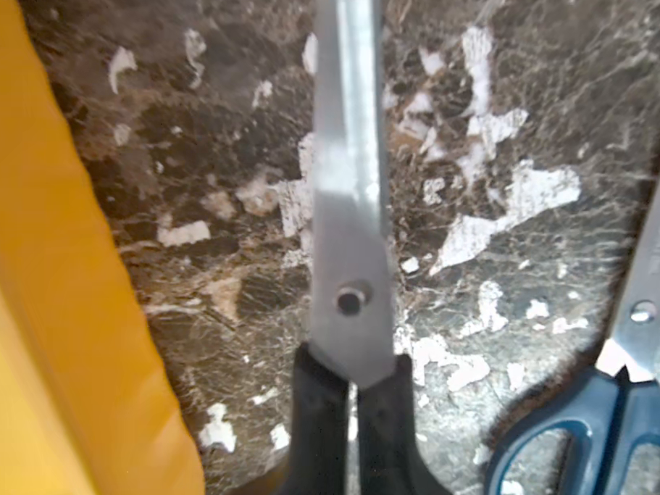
Estimate the real-world distance between point x=658, y=240 and point x=603, y=414. (Unit: metres) Return JSON.

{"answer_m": 0.05}

Estimate the real-world distance between point x=580, y=398 and point x=516, y=335. (Unit: metres) Return JSON.

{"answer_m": 0.03}

Estimate the real-world distance between point x=62, y=117 and point x=398, y=124. (Unit: metres) Return JSON.

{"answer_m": 0.10}

depth of point x=182, y=230
(Unit: metres) Return JSON.

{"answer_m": 0.17}

I'd like the distance from the camera to point x=516, y=335. (Unit: metres) Return JSON.

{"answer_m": 0.15}

